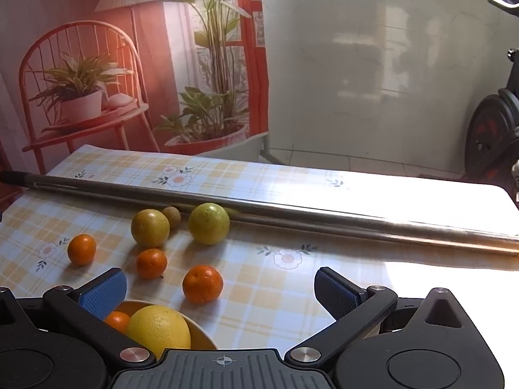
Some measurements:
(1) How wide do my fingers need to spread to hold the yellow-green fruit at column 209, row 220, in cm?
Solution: ~4.6 cm
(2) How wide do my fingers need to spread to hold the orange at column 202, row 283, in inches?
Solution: ~1.5 in
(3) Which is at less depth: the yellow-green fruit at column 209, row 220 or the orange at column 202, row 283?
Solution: The orange
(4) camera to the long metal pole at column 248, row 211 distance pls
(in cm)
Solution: ~34.8 cm
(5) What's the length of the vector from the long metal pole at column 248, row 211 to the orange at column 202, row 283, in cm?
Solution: ~11.9 cm
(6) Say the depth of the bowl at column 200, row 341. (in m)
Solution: ~0.217 m
